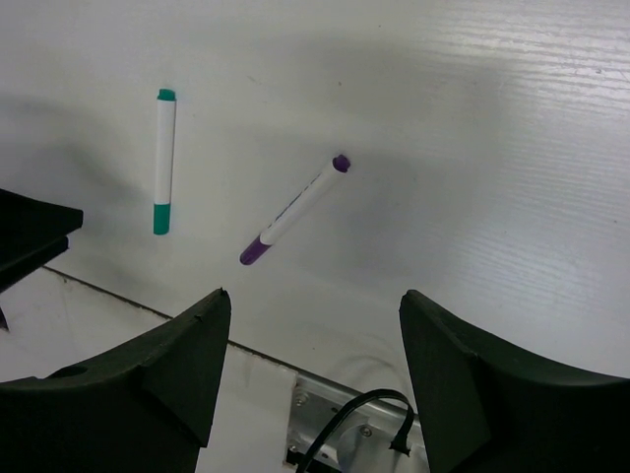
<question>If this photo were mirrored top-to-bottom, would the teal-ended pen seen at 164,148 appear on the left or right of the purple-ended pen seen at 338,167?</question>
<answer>Left.</answer>
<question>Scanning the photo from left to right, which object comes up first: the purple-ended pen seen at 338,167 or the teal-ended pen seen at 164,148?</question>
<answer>The teal-ended pen.</answer>
